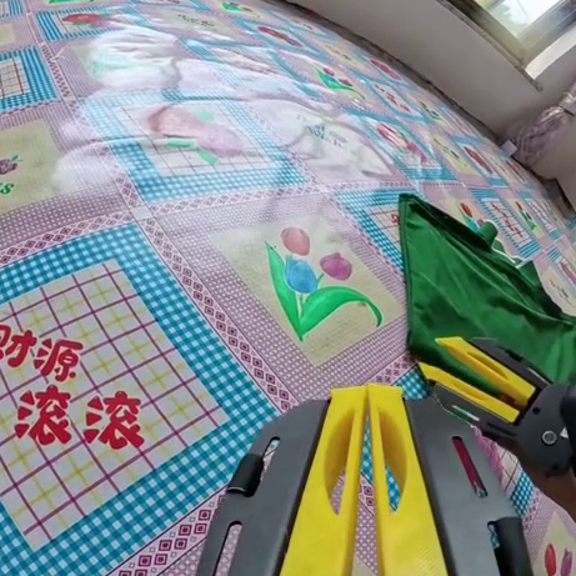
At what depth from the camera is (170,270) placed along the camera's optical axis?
36.9 cm

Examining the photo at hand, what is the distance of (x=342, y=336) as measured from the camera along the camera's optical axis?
400 mm

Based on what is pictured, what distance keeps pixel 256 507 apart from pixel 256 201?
45.3cm

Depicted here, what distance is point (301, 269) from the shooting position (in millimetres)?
444

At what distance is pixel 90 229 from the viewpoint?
0.36 m

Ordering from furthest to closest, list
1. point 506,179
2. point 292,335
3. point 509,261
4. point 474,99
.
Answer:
point 474,99 → point 506,179 → point 509,261 → point 292,335

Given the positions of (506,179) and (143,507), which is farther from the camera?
(506,179)

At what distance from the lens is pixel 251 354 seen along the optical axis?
1.128 feet

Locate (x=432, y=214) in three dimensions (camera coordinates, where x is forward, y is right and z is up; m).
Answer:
(0.655, 0.270, 0.154)

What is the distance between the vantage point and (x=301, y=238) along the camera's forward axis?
48.1cm

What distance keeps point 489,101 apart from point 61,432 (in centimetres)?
227.1

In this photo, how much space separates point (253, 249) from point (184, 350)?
159mm

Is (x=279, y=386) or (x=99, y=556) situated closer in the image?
(x=99, y=556)

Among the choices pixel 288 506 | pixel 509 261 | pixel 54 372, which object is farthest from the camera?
pixel 509 261

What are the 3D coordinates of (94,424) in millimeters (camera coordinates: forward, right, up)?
(252, -160, -95)

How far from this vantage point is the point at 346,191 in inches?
23.87

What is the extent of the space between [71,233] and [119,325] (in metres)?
0.13

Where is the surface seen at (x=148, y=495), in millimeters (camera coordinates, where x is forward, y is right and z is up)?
(232, -116, -147)

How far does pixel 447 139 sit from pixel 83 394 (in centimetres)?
130.7

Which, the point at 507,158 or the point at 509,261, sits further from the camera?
the point at 507,158

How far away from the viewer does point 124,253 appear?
36.2cm

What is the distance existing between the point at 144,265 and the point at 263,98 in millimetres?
498

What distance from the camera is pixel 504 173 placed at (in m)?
1.38
